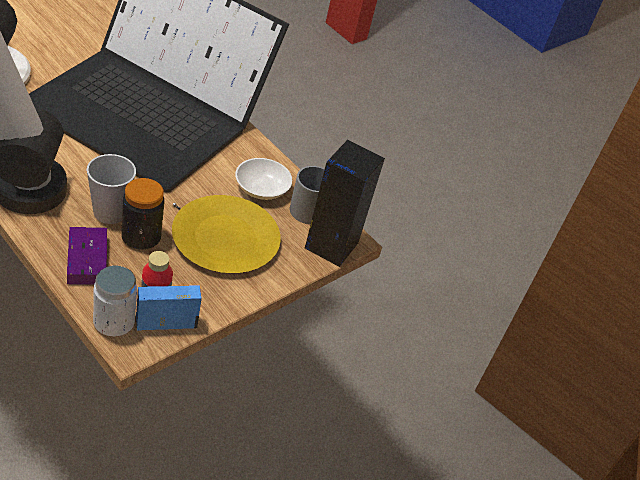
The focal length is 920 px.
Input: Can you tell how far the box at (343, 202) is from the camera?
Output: 4.8 feet
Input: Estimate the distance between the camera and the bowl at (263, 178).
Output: 5.5 feet
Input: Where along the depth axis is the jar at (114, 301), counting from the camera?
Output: 4.3 feet
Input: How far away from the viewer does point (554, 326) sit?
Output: 6.7 feet
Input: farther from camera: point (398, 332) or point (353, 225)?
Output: point (398, 332)
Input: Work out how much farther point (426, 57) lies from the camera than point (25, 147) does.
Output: 6.3 feet
